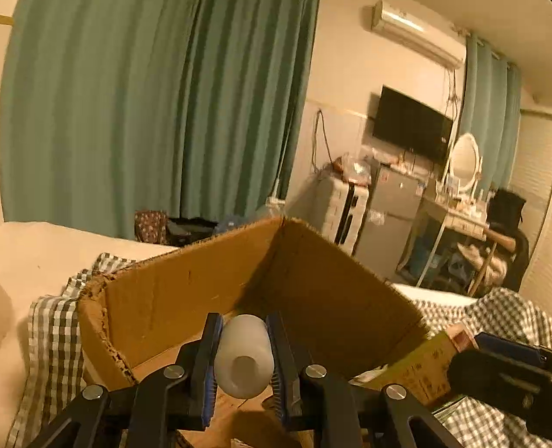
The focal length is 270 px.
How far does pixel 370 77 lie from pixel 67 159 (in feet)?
6.702

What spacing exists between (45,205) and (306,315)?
0.904m

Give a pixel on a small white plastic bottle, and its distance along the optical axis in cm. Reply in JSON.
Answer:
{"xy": [244, 358], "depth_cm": 8.0}

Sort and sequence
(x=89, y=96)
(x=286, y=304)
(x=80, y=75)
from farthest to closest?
(x=89, y=96) > (x=80, y=75) > (x=286, y=304)

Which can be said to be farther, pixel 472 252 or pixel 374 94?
pixel 374 94

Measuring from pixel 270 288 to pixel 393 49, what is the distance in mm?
2247

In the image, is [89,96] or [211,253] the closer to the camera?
[211,253]

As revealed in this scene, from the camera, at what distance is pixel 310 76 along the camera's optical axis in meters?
1.800

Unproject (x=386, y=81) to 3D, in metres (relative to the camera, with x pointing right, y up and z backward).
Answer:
(0.898, 1.140, -1.779)

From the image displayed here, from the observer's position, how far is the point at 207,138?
1.972m

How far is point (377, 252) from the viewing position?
1.829m

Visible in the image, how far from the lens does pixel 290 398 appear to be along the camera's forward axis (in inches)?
2.57

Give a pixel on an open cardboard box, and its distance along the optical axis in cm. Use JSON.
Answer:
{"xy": [184, 278], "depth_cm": 21.3}

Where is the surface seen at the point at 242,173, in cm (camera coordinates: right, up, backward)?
(-26.1, 40.4, -208.7)

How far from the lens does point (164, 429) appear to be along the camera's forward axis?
0.155 feet

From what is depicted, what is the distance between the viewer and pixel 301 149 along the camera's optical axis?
1980 millimetres

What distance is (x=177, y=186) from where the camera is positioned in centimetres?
202.4

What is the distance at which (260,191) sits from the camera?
2.136m

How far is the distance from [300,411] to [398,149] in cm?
222.4
